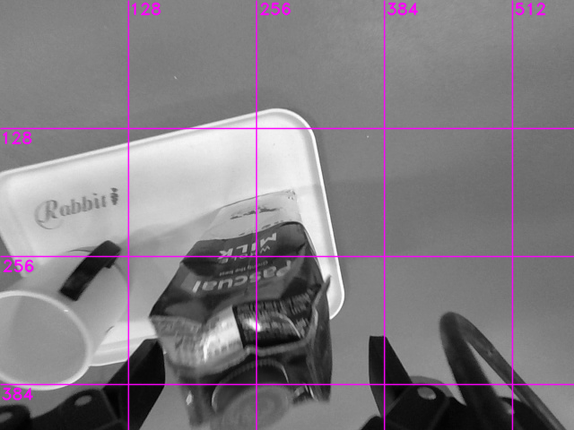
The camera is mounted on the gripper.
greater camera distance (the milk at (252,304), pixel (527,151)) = pixel (527,151)
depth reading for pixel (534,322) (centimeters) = 38.3
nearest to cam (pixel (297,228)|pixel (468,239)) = pixel (297,228)
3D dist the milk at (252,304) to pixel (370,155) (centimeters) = 22.6
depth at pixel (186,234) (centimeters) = 33.3
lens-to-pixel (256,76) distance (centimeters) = 29.4
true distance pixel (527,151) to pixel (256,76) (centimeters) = 25.7
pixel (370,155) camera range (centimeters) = 31.8
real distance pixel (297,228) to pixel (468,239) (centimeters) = 22.6
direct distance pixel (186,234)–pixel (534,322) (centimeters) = 39.0
